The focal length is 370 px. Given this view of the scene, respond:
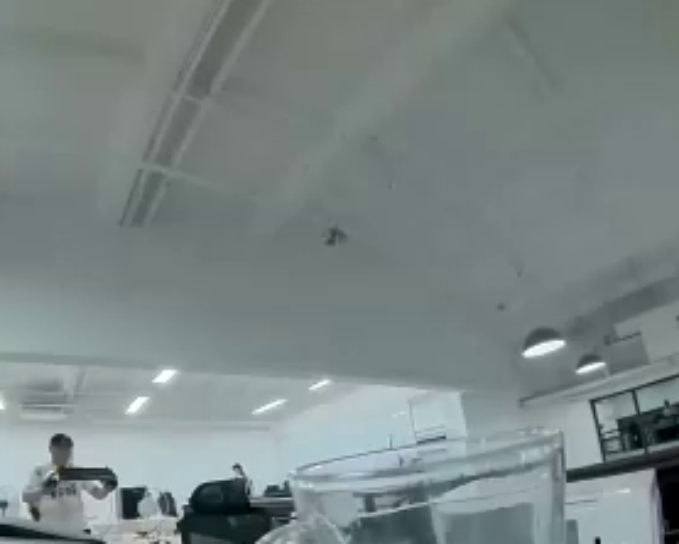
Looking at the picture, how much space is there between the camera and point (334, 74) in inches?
104.90

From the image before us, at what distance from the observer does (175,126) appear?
2436 millimetres

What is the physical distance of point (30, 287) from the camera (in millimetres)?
2254

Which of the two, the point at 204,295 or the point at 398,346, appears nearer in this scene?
the point at 204,295

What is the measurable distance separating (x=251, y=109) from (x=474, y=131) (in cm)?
190.7

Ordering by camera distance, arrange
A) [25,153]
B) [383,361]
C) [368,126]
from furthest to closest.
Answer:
[383,361] → [368,126] → [25,153]

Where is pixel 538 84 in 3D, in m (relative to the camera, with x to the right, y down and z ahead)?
(1.648, -1.587, 3.035)

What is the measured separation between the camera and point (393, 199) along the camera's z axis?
386.2 centimetres

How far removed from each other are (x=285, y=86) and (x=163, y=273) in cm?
178.2

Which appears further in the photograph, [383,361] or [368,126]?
[383,361]

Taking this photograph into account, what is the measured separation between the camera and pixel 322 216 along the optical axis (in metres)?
3.832

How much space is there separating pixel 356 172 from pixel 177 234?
1.701m

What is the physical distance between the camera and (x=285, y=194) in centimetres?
343.4

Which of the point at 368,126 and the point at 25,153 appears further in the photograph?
the point at 368,126

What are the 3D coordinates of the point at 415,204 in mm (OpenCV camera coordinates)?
(774, -693, 3978)

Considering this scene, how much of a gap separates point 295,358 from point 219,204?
1645 millimetres

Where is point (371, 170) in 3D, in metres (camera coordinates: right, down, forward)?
(0.296, -0.917, 3.508)

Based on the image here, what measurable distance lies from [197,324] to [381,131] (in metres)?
2.246

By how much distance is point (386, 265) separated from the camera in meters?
4.694

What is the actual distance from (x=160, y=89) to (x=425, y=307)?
162.34 inches

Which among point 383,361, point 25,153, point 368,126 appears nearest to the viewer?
point 25,153

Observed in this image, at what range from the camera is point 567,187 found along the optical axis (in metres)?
4.098

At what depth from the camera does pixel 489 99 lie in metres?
3.114
